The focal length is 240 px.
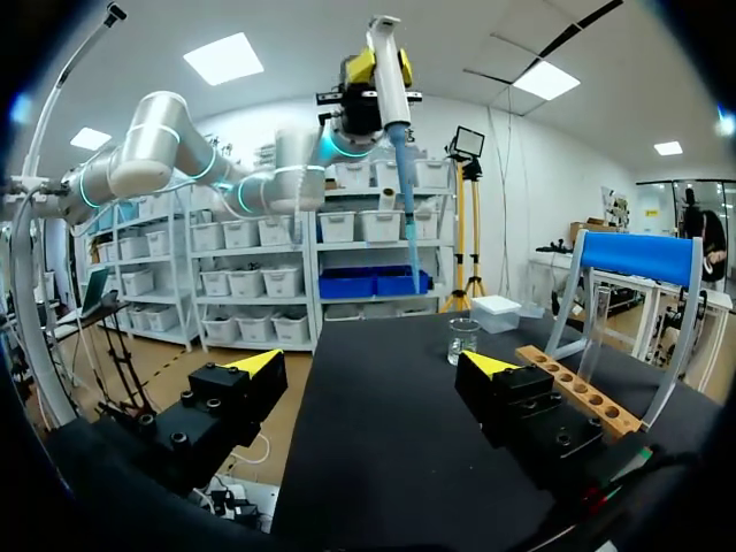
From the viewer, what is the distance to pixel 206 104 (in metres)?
1.749

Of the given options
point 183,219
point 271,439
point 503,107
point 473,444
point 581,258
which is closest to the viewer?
point 473,444

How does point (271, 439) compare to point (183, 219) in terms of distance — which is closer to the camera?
point (271, 439)

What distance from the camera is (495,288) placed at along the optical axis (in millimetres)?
2530

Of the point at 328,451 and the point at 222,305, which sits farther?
the point at 222,305

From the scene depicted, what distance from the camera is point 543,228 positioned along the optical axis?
2497mm

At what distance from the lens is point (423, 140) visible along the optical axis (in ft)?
7.461

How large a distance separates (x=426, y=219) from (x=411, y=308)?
2.978 ft

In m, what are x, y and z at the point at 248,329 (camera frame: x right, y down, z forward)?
(-1.088, 0.537, 1.892)

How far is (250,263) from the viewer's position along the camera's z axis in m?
2.135

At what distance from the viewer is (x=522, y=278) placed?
2549 millimetres

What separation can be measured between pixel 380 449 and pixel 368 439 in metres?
0.023

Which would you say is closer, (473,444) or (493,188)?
(473,444)

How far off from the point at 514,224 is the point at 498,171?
64.3cm

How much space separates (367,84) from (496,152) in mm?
2824

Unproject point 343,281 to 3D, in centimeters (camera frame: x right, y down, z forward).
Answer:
(-22.2, 9.6, 182.3)

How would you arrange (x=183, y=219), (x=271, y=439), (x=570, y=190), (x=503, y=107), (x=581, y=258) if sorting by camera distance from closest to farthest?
(x=581, y=258) < (x=271, y=439) < (x=183, y=219) < (x=503, y=107) < (x=570, y=190)

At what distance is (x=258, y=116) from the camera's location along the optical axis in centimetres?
210.7

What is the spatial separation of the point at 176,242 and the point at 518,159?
399.6cm

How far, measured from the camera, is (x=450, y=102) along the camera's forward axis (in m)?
2.229

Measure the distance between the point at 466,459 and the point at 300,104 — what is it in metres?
2.935

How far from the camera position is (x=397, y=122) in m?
0.178

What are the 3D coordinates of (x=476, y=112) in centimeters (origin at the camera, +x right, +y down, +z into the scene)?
(123.6, -185.9, 225.8)
